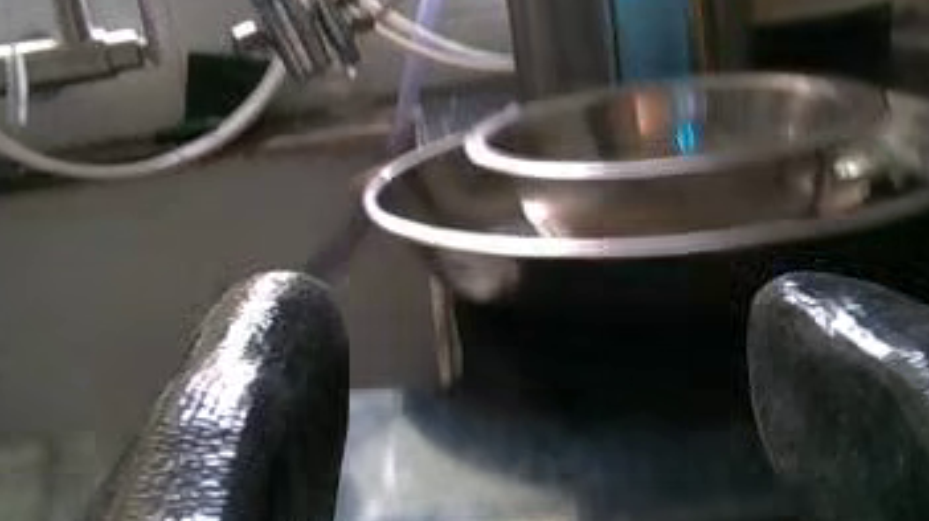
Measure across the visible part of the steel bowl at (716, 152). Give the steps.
Real size ≈ 10.0 cm
Edges: (501, 174), (864, 138)
Apparent size = √((864 - 501)² + (174 - 138)²) = 365 px
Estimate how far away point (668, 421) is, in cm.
24.1
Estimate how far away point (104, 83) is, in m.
0.705
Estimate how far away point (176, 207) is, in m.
0.683
